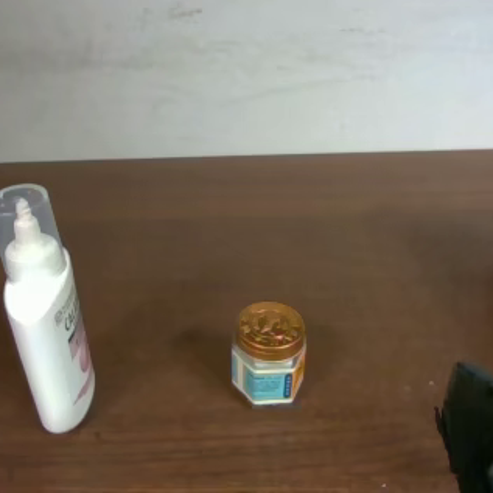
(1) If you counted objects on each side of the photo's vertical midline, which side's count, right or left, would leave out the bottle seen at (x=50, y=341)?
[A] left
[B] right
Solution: B
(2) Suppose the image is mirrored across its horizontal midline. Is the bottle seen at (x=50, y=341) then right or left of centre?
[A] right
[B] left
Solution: B
